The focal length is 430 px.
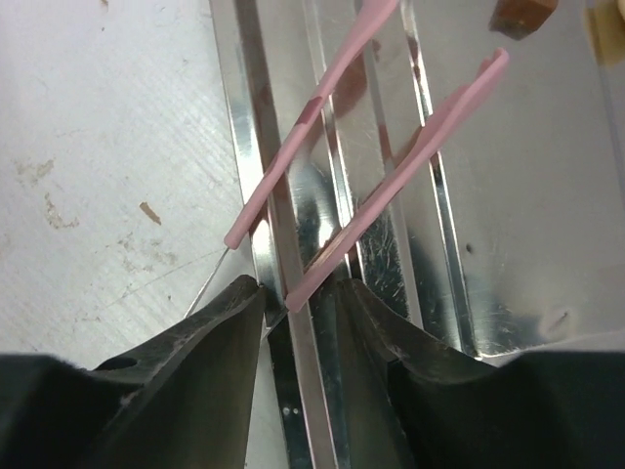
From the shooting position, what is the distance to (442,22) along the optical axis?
0.636ft

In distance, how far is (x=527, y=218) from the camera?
19.3 centimetres

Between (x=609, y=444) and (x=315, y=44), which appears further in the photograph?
(x=315, y=44)

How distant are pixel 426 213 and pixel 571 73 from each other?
0.312 feet

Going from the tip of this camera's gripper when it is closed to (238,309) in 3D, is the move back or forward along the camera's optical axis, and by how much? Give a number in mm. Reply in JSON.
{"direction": "back", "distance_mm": 40}

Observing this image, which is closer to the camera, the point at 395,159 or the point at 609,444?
the point at 609,444

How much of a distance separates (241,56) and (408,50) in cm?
7.6

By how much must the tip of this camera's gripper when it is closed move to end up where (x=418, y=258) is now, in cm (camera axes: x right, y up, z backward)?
(5.2, 0.7, -4.0)

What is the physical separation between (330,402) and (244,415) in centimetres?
7.8

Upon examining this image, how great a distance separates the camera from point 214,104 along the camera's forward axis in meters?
0.188

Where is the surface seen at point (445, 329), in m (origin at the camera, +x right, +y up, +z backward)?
(0.059, -0.042, -0.189)

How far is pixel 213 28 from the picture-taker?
189 mm

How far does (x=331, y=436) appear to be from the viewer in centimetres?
18.4

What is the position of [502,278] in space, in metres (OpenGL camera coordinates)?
(0.085, -0.020, -0.191)

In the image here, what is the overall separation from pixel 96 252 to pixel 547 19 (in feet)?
0.741

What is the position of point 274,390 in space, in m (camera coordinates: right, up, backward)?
(-0.017, -0.068, -0.185)

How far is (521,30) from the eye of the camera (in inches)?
7.69

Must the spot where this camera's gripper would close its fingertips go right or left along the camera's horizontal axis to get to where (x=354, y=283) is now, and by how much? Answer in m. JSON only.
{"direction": "right", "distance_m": 0.019}

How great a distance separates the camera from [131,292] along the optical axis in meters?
0.184

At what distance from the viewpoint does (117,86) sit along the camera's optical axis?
187 mm

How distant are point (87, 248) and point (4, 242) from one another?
3.7 centimetres

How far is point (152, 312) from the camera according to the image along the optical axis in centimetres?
18.4

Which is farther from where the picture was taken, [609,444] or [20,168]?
[20,168]

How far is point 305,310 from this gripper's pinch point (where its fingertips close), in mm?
40

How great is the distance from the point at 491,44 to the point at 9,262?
9.35 inches
